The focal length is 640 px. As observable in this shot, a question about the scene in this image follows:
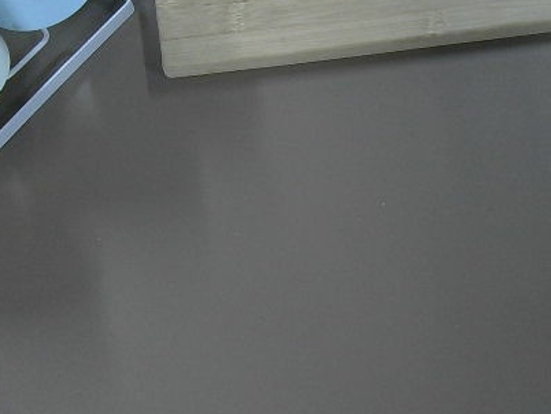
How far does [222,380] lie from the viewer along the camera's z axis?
399 millimetres

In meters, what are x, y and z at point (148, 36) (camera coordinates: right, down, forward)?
(-0.087, -0.117, 0.446)

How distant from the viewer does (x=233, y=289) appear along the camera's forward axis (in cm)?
41.0

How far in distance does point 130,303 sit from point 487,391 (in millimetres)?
234

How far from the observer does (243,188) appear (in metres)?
0.425

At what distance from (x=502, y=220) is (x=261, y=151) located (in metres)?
0.168

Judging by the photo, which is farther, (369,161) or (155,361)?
(369,161)

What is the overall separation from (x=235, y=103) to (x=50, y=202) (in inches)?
5.45

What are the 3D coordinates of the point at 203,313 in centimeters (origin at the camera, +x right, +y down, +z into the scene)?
(-4.6, 6.8, 40.7)

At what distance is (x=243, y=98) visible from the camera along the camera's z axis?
0.438 metres

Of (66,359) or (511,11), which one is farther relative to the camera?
(511,11)

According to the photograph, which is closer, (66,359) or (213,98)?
(66,359)

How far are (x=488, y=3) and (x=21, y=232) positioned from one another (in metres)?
0.348

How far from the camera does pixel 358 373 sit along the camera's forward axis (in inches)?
15.78

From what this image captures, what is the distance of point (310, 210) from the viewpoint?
0.422 meters

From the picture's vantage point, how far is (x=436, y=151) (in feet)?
1.419

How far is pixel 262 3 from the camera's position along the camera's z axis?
17.12 inches
